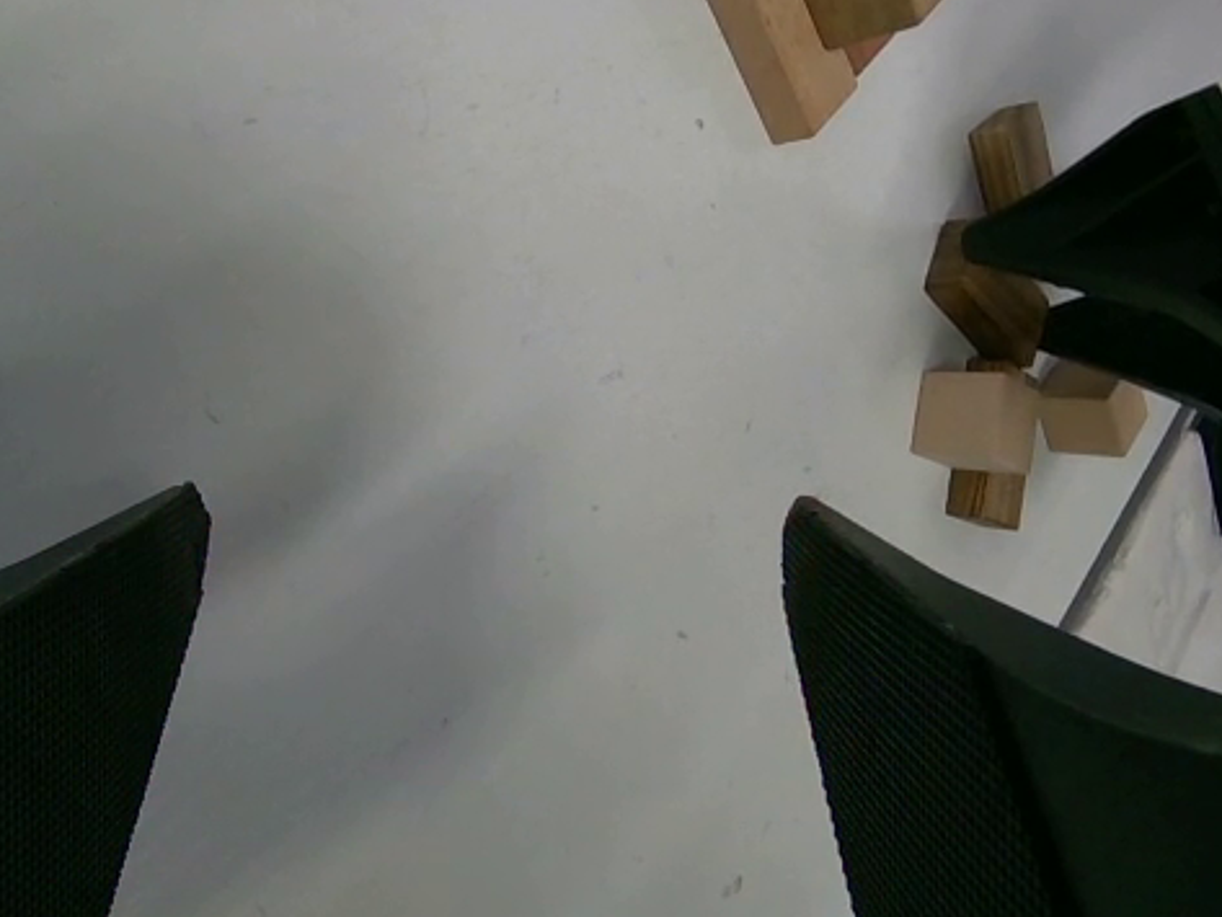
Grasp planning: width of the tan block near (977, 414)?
4.2 centimetres

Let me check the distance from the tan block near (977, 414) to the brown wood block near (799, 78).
13.2 centimetres

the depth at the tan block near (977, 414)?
33.9 centimetres

